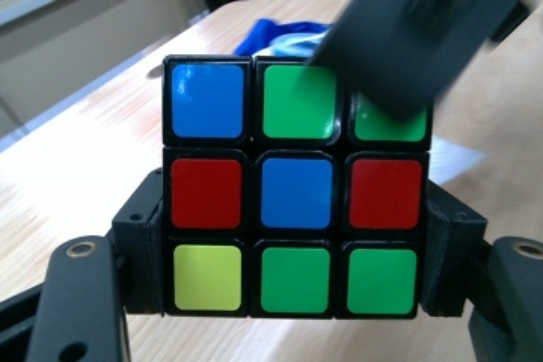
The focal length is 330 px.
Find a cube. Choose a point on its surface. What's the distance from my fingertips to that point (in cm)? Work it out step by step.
Where the fingertips would meet: at (276, 187), depth ≈ 11.2 cm
Cube: at (293, 184), depth ≈ 7.9 cm
Forward = object depth - fingertip depth = 7.9 - 11.2 = -3.3 cm
Right of the fingertips ≈ 0.1 cm
Down from the fingertips ≈ -0.1 cm
Total distance = √(forward² + right² + down²) = √((-3.3)² + 0.1² + (-0.1)²) = 3.3 cm
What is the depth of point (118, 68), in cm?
164.0
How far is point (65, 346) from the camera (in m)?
0.048
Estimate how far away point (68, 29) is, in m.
1.417
